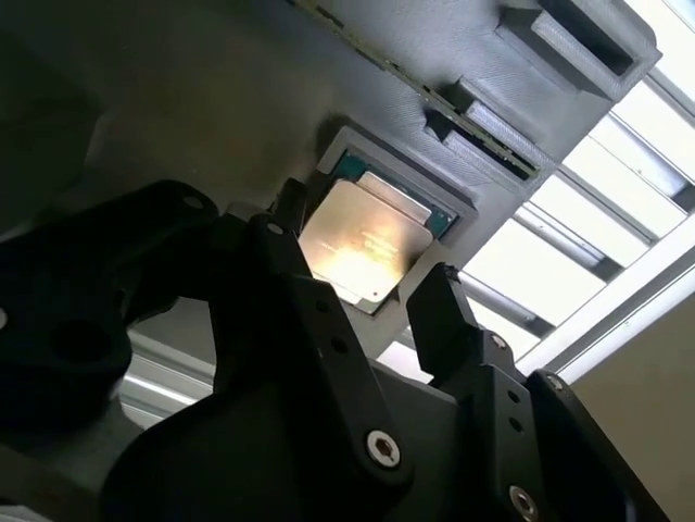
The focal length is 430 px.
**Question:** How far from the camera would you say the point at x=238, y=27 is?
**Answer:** 0.131 m

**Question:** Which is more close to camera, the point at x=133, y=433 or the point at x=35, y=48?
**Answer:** the point at x=133, y=433

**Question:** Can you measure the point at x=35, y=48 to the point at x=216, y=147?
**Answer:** 0.061 m

